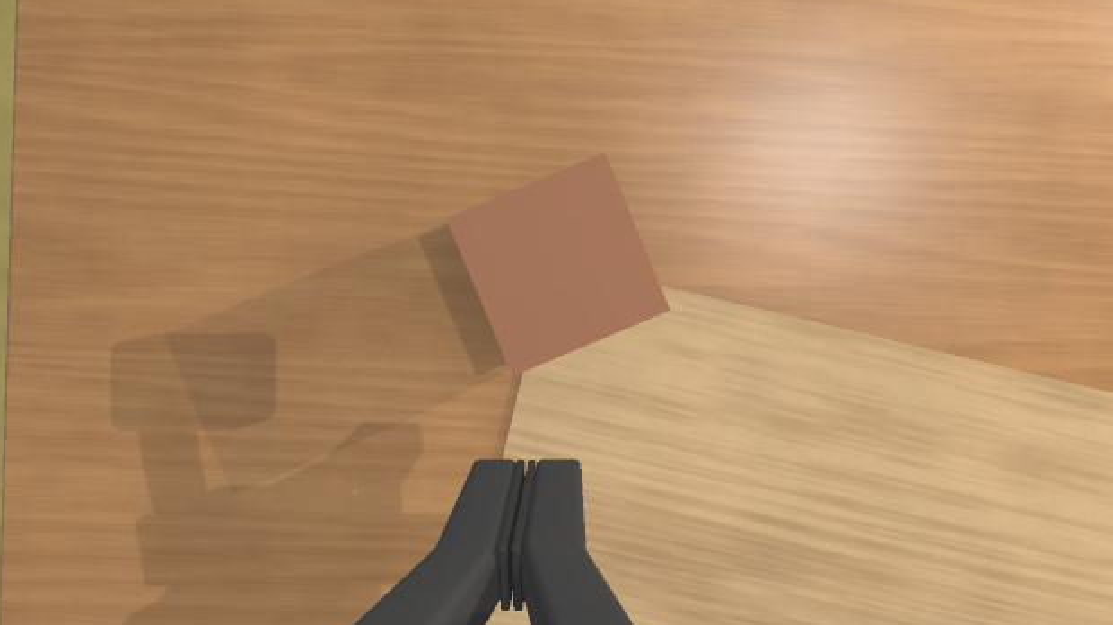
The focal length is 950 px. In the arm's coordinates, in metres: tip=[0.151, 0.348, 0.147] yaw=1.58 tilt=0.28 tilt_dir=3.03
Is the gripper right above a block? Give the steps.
Block: at (559, 264)
Going straight down, the gripper lands at: (562, 357)
Offset right in the image: about 0.001 m
Offset up in the image: about 0.035 m
Image right, in the arm's axes = (cos(yaw), sin(yaw)) = (cos(1.58), sin(1.58)) = (-0.009, 1.000)
Image up, in the arm's axes = (-sin(yaw), cos(yaw)) = (-1.000, -0.009)
Move = offset right * image right + offset up * image up = 0.001 * (-0.009, 1.000) + 0.035 * (-1.000, -0.009) = (-0.035, 0.001) m
Goal = tip + move = (0.151, 0.348) + (-0.035, 0.001) = (0.116, 0.349) m
Distance to move = sqrt((-0.035)^2 + 0.001^2) = 0.035 m
Lined up (within 0.02 m)? 0.035 >= 0.02, so no
